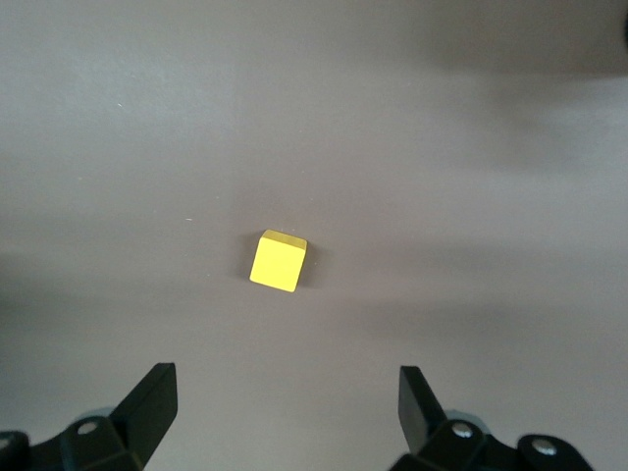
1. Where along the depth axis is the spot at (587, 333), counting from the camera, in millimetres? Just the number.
461
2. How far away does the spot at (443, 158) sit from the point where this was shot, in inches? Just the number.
16.6
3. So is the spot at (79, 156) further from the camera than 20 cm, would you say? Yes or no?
Yes.
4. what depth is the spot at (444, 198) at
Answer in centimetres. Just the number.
43.0
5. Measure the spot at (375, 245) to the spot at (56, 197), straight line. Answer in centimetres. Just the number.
37.2
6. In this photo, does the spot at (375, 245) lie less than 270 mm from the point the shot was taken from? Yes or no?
No.
